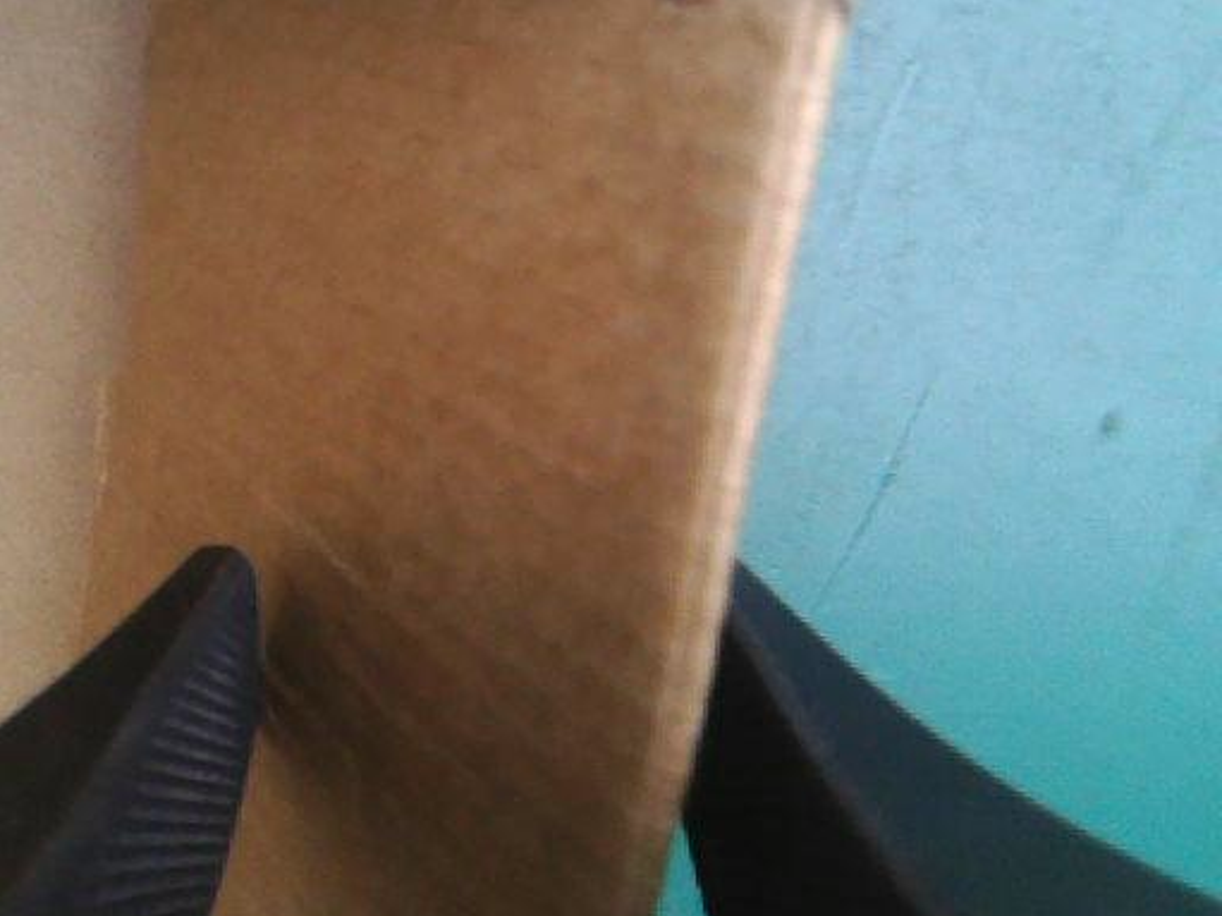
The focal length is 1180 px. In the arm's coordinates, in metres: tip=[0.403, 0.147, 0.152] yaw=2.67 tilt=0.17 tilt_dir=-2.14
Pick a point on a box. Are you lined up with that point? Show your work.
Box: pixel (151, 68)
Going straight down, the gripper lands at: (466, 635)
Offset right in the image ≈ -0.043 m
Offset up in the image ≈ 0.058 m
Image right, in the arm's axes = (cos(yaw), sin(yaw)) = (cos(2.67), sin(2.67)) = (-0.891, 0.454)
Image up, in the arm's axes = (-sin(yaw), cos(yaw)) = (-0.454, -0.891)
Move = offset right * image right + offset up * image up = -0.043 * (-0.891, 0.454) + 0.058 * (-0.454, -0.891) = (0.012, -0.071) m
Target = tip + move = (0.403, 0.147) + (0.012, -0.071) = (0.415, 0.076) m
Length of the move = sqrt(0.012^2 + (-0.071)^2) = 0.072 m
Lined up (within 0.02 m)? 0.072 >= 0.02, so no
